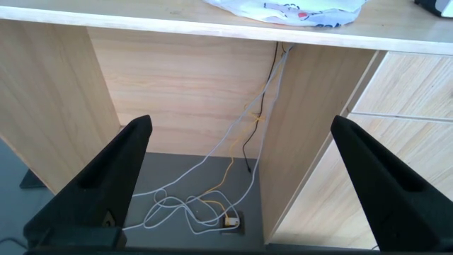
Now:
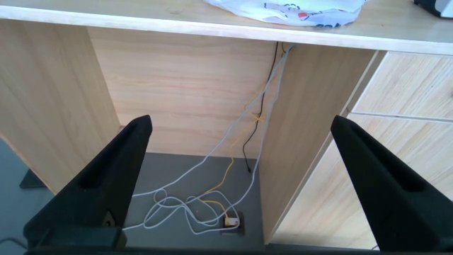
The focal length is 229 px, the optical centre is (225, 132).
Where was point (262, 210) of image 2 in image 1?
[262, 210]
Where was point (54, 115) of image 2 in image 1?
[54, 115]
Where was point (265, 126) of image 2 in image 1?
[265, 126]
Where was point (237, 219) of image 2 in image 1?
[237, 219]
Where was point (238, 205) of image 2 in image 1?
[238, 204]
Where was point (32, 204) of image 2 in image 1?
[32, 204]
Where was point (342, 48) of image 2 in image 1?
[342, 48]
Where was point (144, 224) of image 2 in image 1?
[144, 224]
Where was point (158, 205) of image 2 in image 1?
[158, 205]
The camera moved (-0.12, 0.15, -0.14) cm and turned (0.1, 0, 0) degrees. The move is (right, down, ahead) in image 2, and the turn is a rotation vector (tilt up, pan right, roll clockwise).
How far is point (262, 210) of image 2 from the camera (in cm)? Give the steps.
In image 1: (262, 210)
Lens distortion: small
Corrected for the turn = (262, 210) rotated by (-0.1, 0, 0) degrees = (262, 210)
Disparity in x = 262 - 262 = 0 px, too small to triangulate
Estimated depth ≈ 117.2 cm
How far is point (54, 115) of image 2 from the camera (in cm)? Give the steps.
In image 1: (54, 115)
Lens distortion: small
Corrected for the turn = (54, 115) rotated by (-0.1, 0, 0) degrees = (54, 115)
Disparity in x = 54 - 54 = 0 px, too small to triangulate
Estimated depth ≈ 72.1 cm
